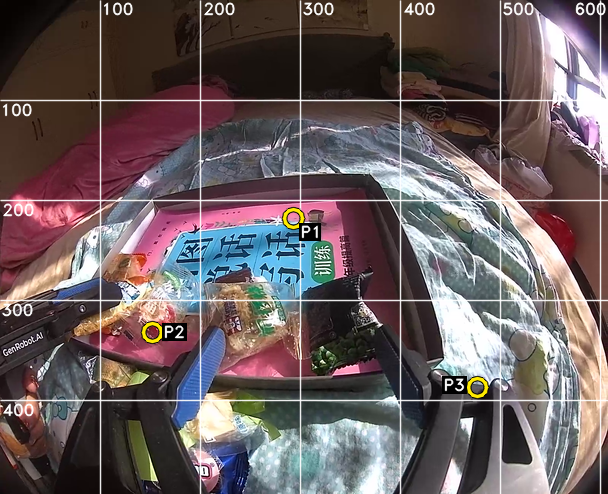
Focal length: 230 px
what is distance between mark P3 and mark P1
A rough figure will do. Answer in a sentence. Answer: The distance of mark P3 from mark P1 is about 227 millimetres.
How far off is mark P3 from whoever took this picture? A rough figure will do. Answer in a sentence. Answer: Looking through the camera, mark P3 is about 60 millimetres away.
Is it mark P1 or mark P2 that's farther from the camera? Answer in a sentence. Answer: Looking at mark P1 and mark P2, the one further back is mark P1.
